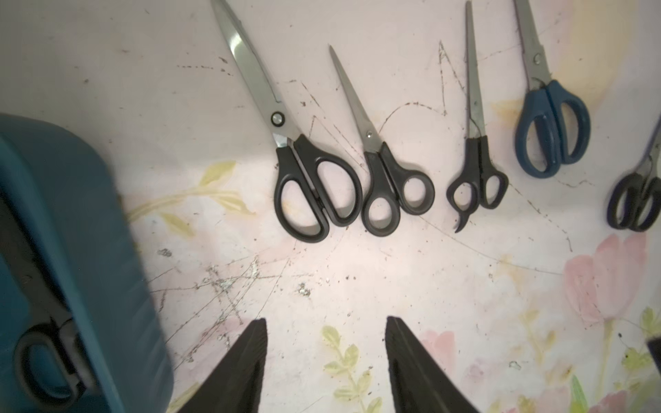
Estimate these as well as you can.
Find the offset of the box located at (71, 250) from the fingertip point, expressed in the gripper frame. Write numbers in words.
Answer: Twelve centimetres left; two centimetres up; three centimetres forward
